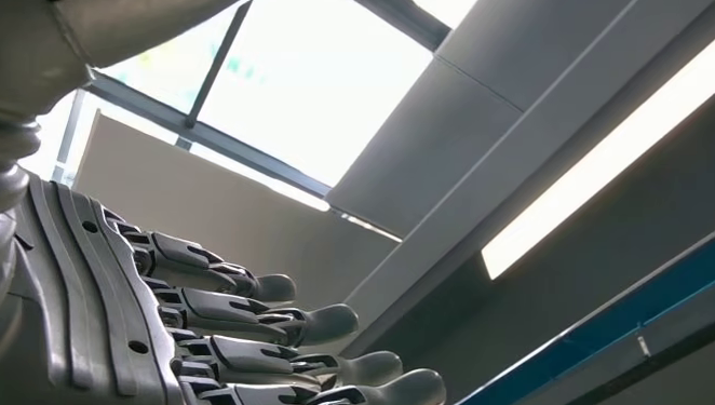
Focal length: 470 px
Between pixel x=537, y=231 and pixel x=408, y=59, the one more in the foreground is pixel x=537, y=231.
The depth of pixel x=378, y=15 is 2.72m.
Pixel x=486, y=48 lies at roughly 2.76m from the camera.
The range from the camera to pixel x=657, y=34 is 2.72m.
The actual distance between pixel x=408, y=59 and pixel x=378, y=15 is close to 0.33m.
